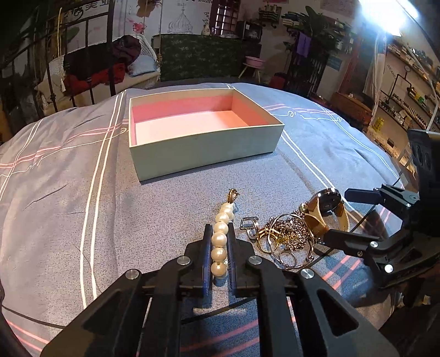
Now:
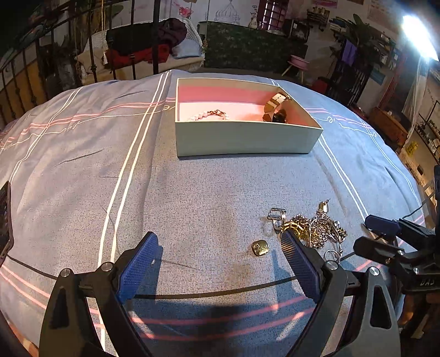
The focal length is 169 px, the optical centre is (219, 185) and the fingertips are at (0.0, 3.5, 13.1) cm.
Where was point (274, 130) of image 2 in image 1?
[233, 135]
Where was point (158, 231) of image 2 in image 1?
[132, 263]
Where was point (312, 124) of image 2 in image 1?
[272, 121]
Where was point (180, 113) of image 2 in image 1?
[136, 134]
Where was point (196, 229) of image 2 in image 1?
[169, 254]
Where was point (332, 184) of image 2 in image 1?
[302, 179]
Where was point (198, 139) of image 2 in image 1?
[155, 159]
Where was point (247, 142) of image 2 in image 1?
[206, 153]
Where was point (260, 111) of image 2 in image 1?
[219, 118]
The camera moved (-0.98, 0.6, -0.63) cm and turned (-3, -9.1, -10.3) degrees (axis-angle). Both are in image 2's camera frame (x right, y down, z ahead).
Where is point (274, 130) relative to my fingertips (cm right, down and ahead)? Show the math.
Match in image 1: (233, 135)
Lens distortion: small
With the camera's turn undone = (233, 135) rotated by (3, 9.1, 10.3) degrees = (271, 130)
Parallax in x = 271 - 274 = -3 px, too small to triangulate
Depth ~ 18.9 cm
Right of the camera ~ 6.6 cm
Down from the camera ~ -6.6 cm
Offset = (right, down, depth) - fingertips = (6.6, -6.6, 18.9) - (0.0, 3.5, 13.1) = (6.6, -10.1, 5.8) cm
Between the fingers? no
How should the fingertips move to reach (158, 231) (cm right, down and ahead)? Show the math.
Match in image 1: (132, 263)
Lens distortion: too large to triangulate
Depth ~ 13.7 cm
Right of the camera ~ -5.4 cm
Down from the camera ~ 4.1 cm
Offset = (right, down, depth) - fingertips = (-5.4, 4.1, 13.7) - (0.0, 3.5, 13.1) = (-5.4, 0.6, 0.6) cm
Between the fingers? no
